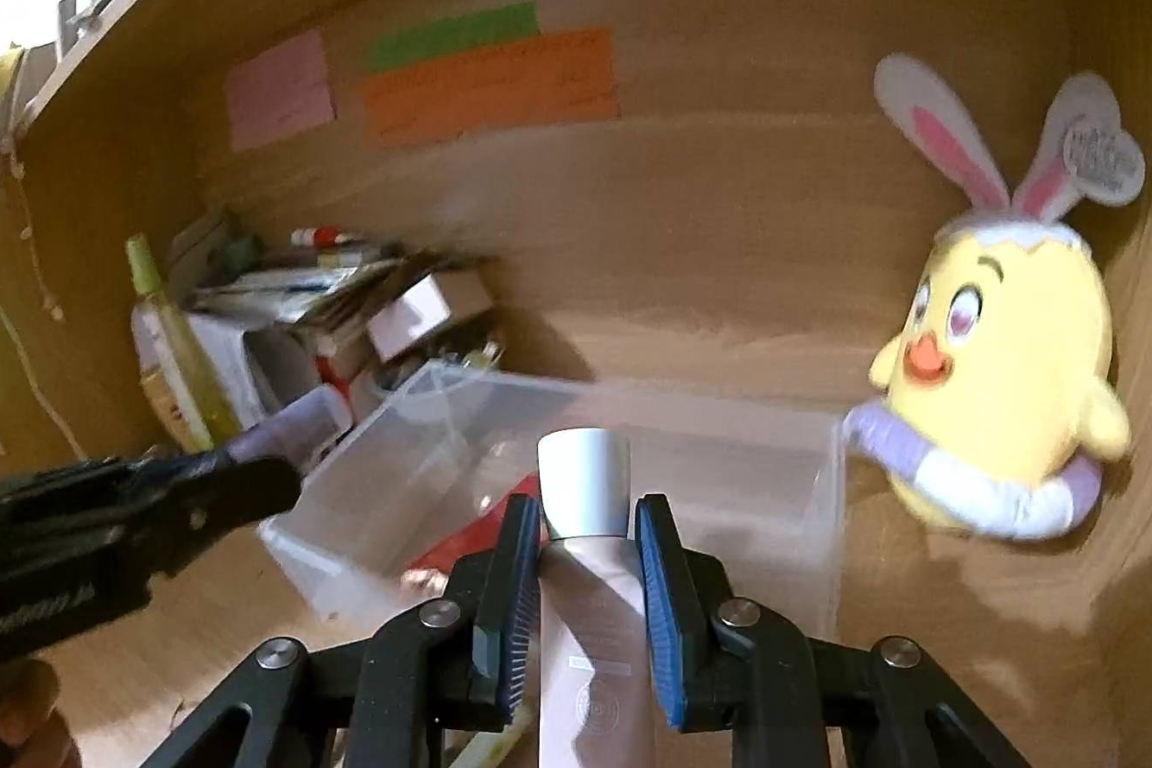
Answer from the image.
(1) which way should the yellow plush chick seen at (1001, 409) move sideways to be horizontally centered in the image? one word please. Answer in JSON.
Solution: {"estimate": "left"}
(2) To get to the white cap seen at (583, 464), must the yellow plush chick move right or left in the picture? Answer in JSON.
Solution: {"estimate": "left"}
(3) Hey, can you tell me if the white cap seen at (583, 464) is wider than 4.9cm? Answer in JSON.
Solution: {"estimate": false}
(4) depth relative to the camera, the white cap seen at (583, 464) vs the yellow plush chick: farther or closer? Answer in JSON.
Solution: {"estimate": "closer"}
